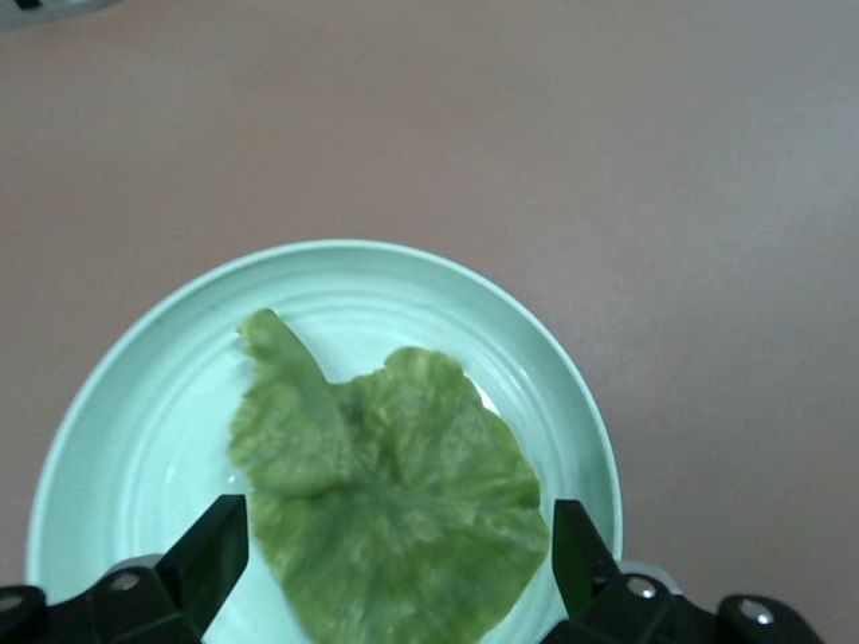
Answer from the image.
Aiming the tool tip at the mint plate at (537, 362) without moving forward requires 0.058 metres to the right and 0.039 metres up.
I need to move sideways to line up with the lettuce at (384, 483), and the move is 0.009 metres to the left.
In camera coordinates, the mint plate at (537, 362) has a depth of 0.239 metres.
